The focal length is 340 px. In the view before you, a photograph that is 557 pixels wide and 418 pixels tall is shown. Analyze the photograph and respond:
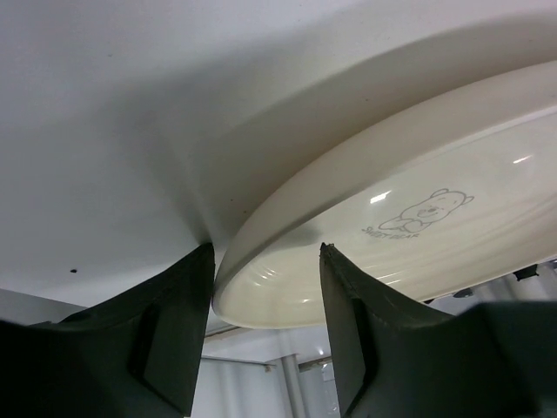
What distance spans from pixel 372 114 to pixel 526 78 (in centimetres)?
3.6

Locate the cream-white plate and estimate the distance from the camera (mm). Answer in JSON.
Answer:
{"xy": [400, 218], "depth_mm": 157}

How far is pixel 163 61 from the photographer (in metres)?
0.070

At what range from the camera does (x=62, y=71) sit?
0.067m

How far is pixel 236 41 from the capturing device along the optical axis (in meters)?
0.070

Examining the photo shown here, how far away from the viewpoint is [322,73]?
8.1cm

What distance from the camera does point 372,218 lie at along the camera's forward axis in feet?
0.490

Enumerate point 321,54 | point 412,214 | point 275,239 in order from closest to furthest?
point 321,54
point 275,239
point 412,214

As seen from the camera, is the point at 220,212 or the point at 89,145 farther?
the point at 220,212

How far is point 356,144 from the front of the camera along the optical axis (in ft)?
0.295

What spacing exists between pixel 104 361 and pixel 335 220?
10.1cm

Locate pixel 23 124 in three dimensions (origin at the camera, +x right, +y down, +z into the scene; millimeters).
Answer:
(-58, -19, 76)

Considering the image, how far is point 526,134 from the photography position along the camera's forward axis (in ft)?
0.385

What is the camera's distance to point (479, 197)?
0.512ft

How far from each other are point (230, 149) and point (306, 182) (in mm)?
24

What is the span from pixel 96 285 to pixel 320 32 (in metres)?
0.151

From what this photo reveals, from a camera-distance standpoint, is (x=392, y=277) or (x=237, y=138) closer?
(x=237, y=138)

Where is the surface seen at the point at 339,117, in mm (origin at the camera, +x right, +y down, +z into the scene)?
(16, -26, 96)
